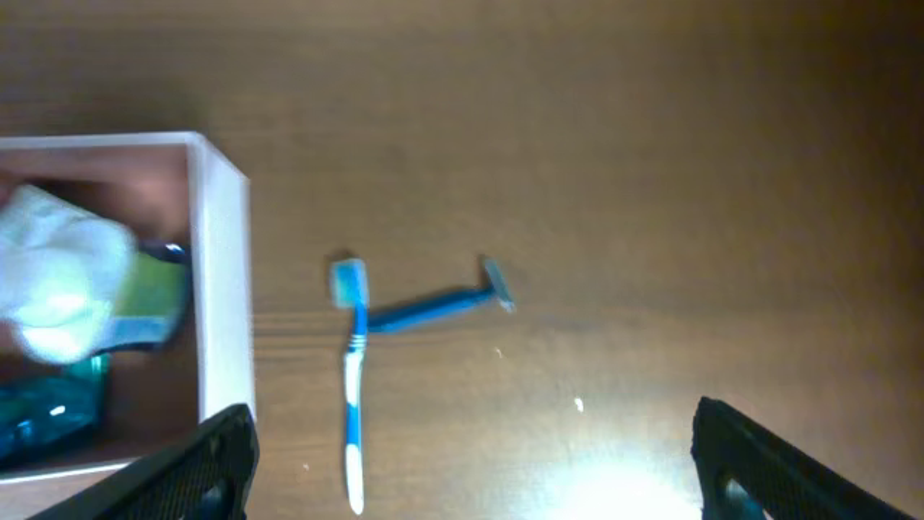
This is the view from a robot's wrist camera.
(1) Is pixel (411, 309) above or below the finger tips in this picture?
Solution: In the picture, pixel (411, 309) is above the finger tips.
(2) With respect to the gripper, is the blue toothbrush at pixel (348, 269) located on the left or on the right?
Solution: left
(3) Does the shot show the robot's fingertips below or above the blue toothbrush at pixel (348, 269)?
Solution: In the shot, the robot's fingertips are below the blue toothbrush at pixel (348, 269).
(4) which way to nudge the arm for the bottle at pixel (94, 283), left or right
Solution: That's left.
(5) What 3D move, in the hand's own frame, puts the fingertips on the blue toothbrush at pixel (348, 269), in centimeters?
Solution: Measured from the fingertips in the end effector's frame, the blue toothbrush at pixel (348, 269) lies 8.8 cm to the left, 9.1 cm down and 26.1 cm forward.
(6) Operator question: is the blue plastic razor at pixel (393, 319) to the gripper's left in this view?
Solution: yes
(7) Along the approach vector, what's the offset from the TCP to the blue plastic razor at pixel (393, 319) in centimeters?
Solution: Approximately 24.7 cm.
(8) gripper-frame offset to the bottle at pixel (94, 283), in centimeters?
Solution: The fingertips will meet the bottle at pixel (94, 283) after a gripper-frame move of 19.6 cm to the left, 4.5 cm down and 14.8 cm forward.
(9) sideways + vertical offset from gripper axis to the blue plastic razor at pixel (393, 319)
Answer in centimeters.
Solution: It's 5.3 cm to the left and 12.8 cm down in the gripper's frame.
